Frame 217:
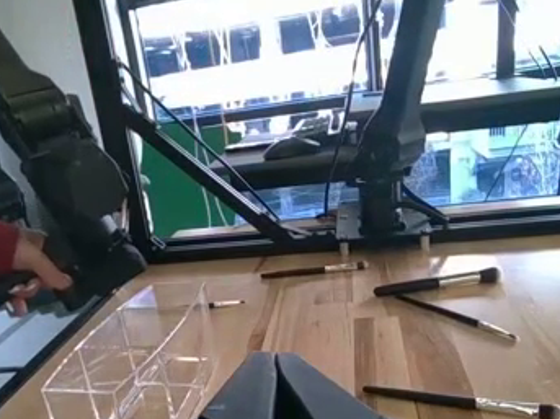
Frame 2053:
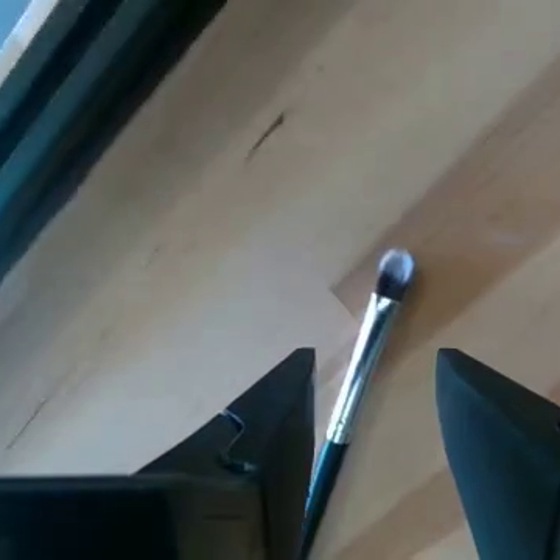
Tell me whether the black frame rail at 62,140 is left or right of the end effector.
It's left for the black frame rail at 62,140.
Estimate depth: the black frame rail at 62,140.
I'd say 13.6 centimeters.
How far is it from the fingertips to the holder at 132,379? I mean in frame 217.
About 39.5 centimeters straight-line.
